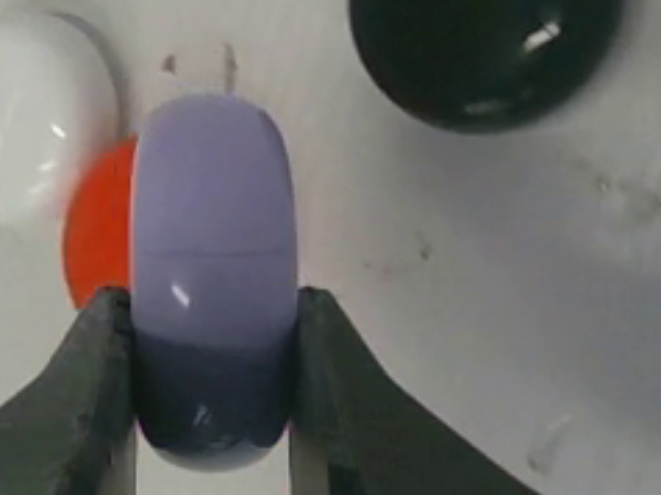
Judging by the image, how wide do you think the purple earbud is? 0.7 inches
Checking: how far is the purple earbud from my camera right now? 4.9 inches
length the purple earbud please 1.8 inches
